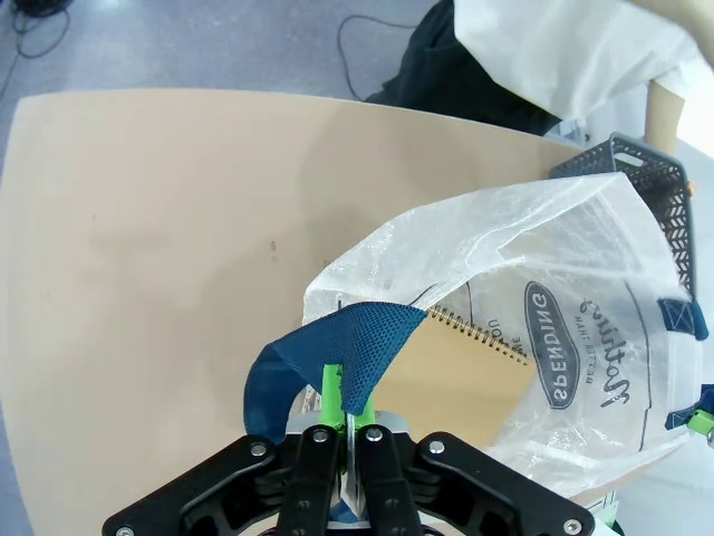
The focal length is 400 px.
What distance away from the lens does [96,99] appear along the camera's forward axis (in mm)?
342

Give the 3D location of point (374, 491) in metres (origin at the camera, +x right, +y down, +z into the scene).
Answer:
(0.004, 0.050, 0.084)

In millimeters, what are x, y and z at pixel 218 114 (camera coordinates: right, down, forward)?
(-144, -165, 382)

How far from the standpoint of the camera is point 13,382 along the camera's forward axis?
309 mm

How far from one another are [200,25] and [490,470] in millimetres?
1489

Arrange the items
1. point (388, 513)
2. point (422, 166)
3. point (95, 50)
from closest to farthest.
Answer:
point (388, 513), point (422, 166), point (95, 50)

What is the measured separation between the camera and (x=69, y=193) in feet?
1.101

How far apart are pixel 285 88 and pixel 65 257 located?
106.8 centimetres

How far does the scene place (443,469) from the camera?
9.5 cm

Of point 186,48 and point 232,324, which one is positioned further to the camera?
point 186,48

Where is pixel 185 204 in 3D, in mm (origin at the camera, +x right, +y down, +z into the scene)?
(-169, -68, 374)

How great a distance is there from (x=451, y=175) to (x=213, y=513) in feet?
1.426

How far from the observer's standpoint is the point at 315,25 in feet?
4.123

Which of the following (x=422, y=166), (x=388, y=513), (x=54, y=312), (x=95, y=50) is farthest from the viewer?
(x=95, y=50)

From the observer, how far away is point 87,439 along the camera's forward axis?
335 millimetres

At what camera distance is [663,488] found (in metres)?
0.806

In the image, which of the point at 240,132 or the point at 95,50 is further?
the point at 95,50

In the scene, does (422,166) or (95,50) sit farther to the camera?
(95,50)

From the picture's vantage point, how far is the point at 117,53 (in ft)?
3.449

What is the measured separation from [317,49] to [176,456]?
131.6 centimetres

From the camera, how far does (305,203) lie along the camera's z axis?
0.409 m

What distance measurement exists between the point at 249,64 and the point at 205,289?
1.093 metres

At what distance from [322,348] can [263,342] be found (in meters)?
0.265
